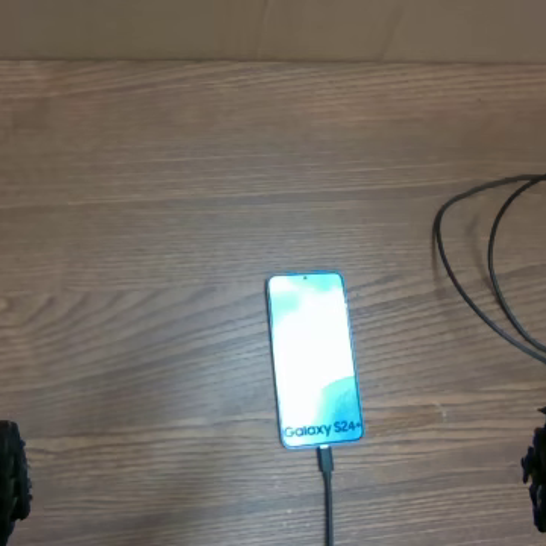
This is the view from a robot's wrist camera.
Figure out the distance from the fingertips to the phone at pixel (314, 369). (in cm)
Around 36.4 centimetres.
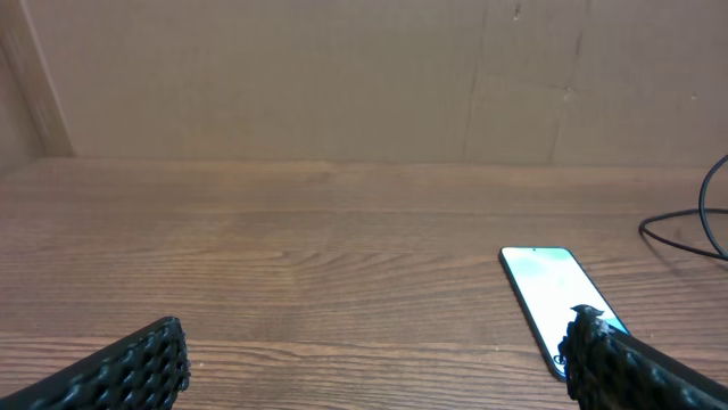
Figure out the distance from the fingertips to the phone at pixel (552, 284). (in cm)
Around 31.6 centimetres.
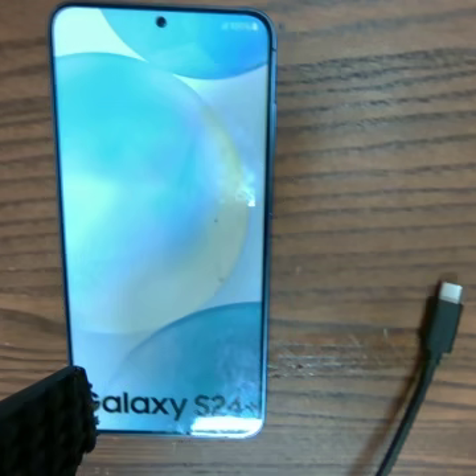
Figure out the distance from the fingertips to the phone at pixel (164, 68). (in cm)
Around 11.1 centimetres.
